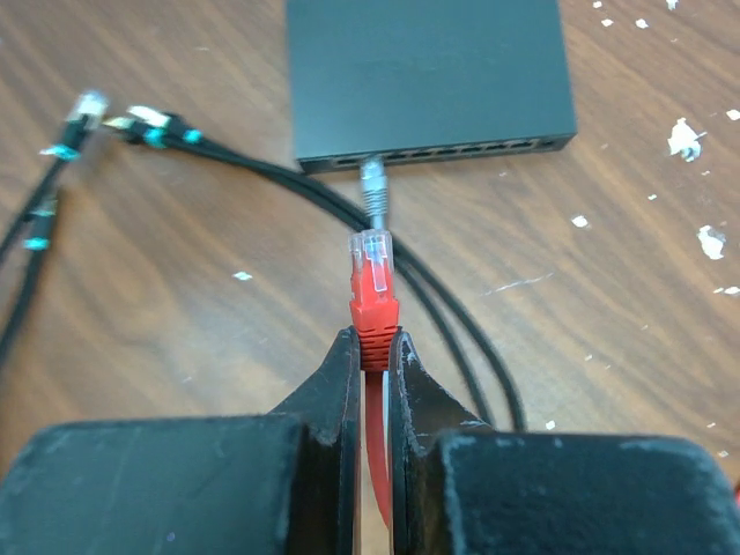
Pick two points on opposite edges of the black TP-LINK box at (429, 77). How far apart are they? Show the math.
Physical size ~ 15.7 cm
Edge pixels: (290, 87), (567, 68)
Size in the image = sqrt((567 - 290)**2 + (87 - 68)**2) = 278 px
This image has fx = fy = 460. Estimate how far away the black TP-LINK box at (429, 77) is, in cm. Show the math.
Depth = focal length * physical size / size in the image = 460 * 15.7 / 278 = 26.0 cm
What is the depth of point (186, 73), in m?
0.288
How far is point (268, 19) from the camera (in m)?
0.290
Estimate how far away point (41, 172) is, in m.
0.283
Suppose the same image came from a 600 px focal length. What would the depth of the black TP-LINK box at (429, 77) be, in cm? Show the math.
Depth = focal length * physical size / size in the image = 600 * 15.7 / 278 = 33.9 cm
